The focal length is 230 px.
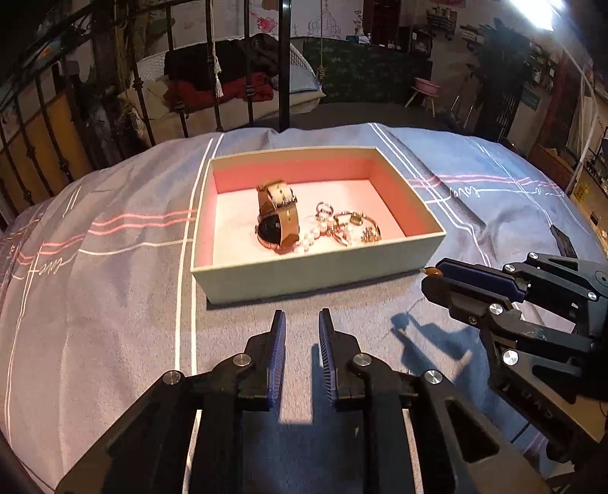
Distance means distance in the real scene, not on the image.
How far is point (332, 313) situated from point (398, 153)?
30.3cm

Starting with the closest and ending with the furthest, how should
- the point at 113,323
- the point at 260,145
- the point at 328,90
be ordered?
the point at 113,323
the point at 260,145
the point at 328,90

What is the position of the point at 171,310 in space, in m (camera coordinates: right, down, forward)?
(-0.107, 0.044, 0.164)

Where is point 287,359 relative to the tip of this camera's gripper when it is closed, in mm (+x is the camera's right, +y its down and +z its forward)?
(-10, 35, 17)

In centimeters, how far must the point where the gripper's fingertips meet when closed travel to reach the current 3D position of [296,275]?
3.9

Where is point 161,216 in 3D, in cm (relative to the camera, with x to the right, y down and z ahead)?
(-16.3, -4.6, 23.0)

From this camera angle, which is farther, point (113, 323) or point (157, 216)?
point (157, 216)

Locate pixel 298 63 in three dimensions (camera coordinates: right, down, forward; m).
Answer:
(-0.035, -1.297, 1.177)

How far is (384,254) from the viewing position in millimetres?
167

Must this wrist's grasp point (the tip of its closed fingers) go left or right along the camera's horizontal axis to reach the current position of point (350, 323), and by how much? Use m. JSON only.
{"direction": "right", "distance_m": 0.035}

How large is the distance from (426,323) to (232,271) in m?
0.152

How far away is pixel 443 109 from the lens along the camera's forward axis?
2.120 metres

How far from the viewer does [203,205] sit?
185 millimetres

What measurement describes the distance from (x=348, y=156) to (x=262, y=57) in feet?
4.398

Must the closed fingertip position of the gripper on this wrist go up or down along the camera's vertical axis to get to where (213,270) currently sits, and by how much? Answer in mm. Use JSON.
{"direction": "up", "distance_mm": 26}

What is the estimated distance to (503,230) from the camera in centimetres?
22.9

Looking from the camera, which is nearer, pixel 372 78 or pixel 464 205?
pixel 464 205

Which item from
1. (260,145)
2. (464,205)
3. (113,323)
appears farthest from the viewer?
(260,145)

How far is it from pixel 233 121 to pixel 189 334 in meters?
1.180

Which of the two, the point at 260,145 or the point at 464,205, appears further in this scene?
the point at 260,145

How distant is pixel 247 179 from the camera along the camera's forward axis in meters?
0.253

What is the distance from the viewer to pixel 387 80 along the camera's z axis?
1960mm

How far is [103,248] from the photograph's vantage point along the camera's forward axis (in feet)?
0.624

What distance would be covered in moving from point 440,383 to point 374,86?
9.192 ft

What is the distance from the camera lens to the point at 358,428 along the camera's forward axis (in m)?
0.115

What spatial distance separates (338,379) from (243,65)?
150.4 centimetres

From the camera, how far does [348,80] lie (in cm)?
185.1
